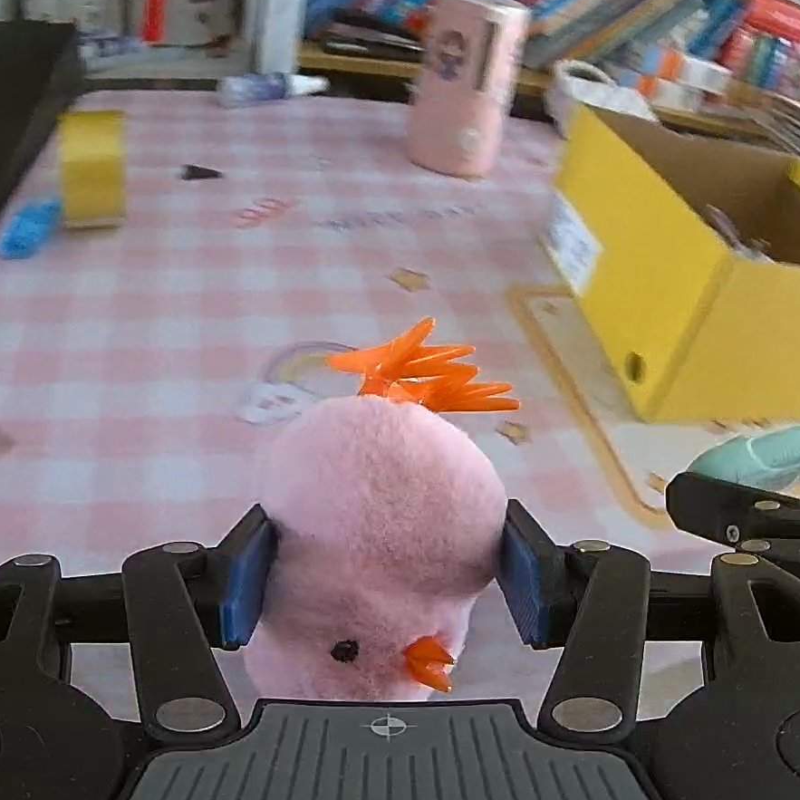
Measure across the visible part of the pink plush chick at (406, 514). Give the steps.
Actual size ≈ 4.7 cm
Edges: (261, 498), (503, 526)
Size in pixels = √((503 - 261)² + (526 - 498)²) = 244 px
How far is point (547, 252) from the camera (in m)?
0.52
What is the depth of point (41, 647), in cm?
6.9
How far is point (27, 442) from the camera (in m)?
0.29
